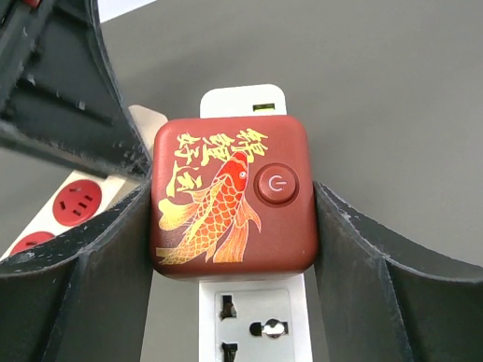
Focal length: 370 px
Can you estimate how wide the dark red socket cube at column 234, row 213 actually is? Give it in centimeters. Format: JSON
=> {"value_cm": 5.4}
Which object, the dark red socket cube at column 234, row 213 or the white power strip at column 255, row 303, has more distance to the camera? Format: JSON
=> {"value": "white power strip"}
